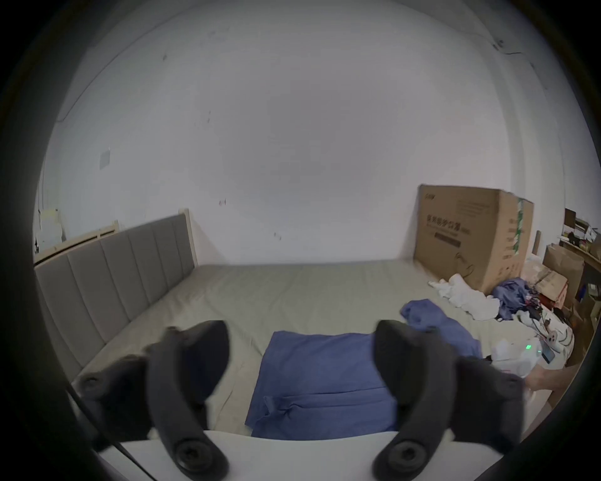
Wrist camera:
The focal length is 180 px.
The spot at pixel <390, 357> sits 2.6 inches from the camera.
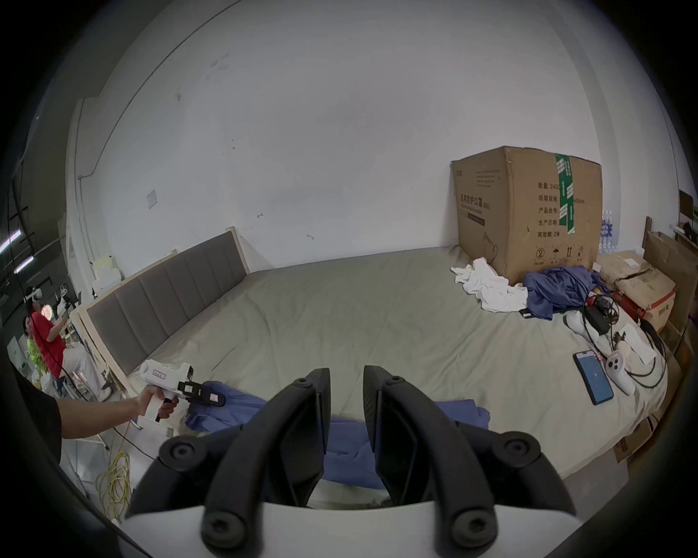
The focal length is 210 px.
The spot at pixel <412, 209> sits 44.3 inches from the camera.
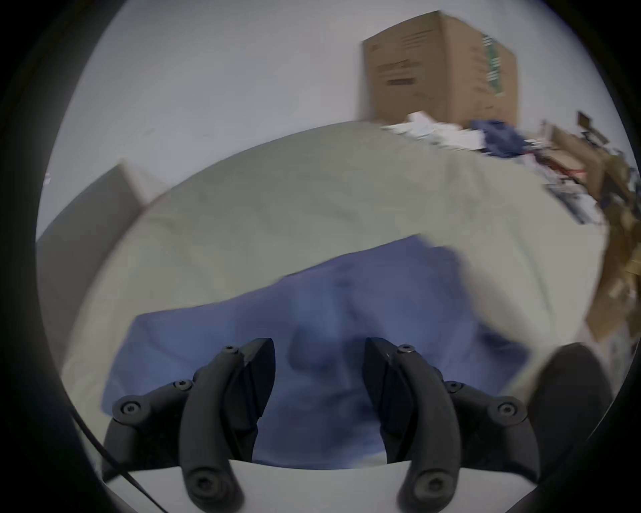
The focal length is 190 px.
The spot at pixel <365, 107> sits 33.4 inches from the camera.
